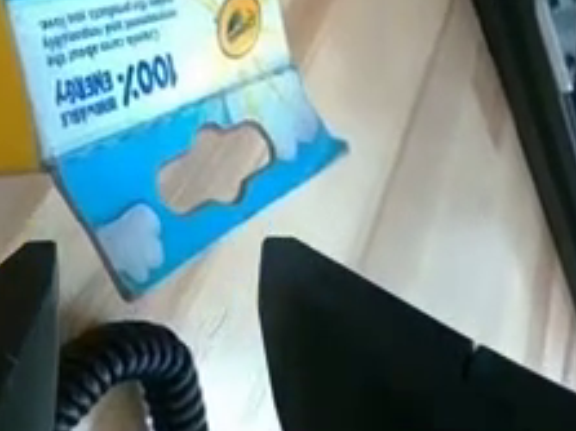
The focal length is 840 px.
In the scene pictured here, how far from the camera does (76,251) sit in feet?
0.424

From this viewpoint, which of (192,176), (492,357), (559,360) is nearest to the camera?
(492,357)

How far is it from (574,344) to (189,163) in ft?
1.215

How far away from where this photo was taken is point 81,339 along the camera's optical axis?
126 millimetres

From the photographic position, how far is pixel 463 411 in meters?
0.070

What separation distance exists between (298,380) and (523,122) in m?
0.297

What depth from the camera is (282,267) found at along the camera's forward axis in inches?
3.98

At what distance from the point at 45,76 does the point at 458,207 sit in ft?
0.735

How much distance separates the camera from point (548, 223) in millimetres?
412

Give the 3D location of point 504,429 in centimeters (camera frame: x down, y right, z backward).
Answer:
(1.5, 1.5, -6.7)

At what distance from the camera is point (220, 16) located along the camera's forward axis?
116 mm

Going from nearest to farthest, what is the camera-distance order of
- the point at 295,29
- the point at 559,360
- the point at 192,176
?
the point at 192,176
the point at 295,29
the point at 559,360

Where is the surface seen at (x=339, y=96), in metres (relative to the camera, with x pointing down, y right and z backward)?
(-0.030, 0.012, -0.217)

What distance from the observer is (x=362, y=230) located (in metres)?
0.226

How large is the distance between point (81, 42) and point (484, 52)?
26.8cm

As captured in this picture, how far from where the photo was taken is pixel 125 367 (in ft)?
0.419

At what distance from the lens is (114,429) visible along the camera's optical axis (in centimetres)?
13.6

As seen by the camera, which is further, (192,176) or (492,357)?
(192,176)

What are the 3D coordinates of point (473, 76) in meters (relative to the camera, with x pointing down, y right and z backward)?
(-0.051, 0.064, -0.321)

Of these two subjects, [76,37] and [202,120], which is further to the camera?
[202,120]

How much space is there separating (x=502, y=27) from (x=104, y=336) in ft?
0.838

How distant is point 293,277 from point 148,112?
2.6 centimetres
